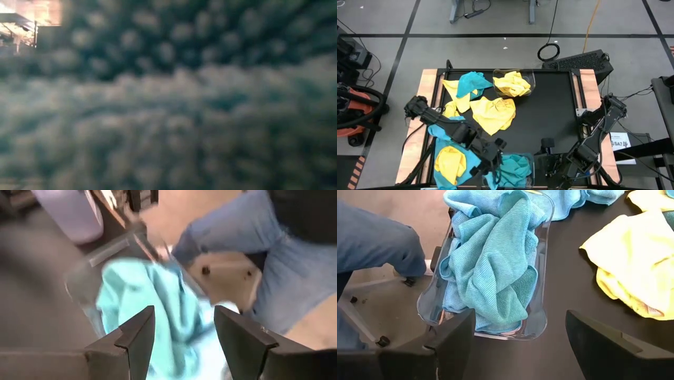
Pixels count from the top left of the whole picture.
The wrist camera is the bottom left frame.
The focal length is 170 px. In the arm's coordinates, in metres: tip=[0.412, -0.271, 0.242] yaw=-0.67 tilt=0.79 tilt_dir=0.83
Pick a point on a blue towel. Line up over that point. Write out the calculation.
Blue towel: pixel (141, 295)
Spot straight below the gripper: (172, 340)
Error right in the image ≈ -0.041 m
Error up in the image ≈ 0.058 m
Image right, in the arm's axes = (cos(yaw), sin(yaw)) = (cos(-0.67), sin(-0.67)) = (0.784, -0.621)
Image up, in the arm's axes = (-sin(yaw), cos(yaw)) = (0.621, 0.784)
Move = error right × image right + error up × image up = -0.041 × (0.784, -0.621) + 0.058 × (0.621, 0.784) = (0.004, 0.071) m
Goal = tip + move = (0.412, -0.271) + (0.004, 0.071) = (0.416, -0.200) m
Length of the move = √(0.004² + 0.071²) = 0.071 m
Lined up to begin with (within 0.02 m)? 0.071 ≥ 0.02, so no
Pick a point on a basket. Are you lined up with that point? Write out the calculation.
Basket: pixel (84, 280)
Spot straight below the gripper: (172, 340)
Error right in the image ≈ -0.176 m
Error up in the image ≈ 0.136 m
Image right, in the arm's axes = (cos(yaw), sin(yaw)) = (cos(-0.67), sin(-0.67)) = (0.784, -0.621)
Image up, in the arm's axes = (-sin(yaw), cos(yaw)) = (0.621, 0.784)
Move = error right × image right + error up × image up = -0.176 × (0.784, -0.621) + 0.136 × (0.621, 0.784) = (-0.054, 0.216) m
Goal = tip + move = (0.412, -0.271) + (-0.054, 0.216) = (0.358, -0.055) m
Length of the move = √((-0.054)² + 0.216²) = 0.223 m
Lined up (within 0.02 m)? 0.223 ≥ 0.02, so no
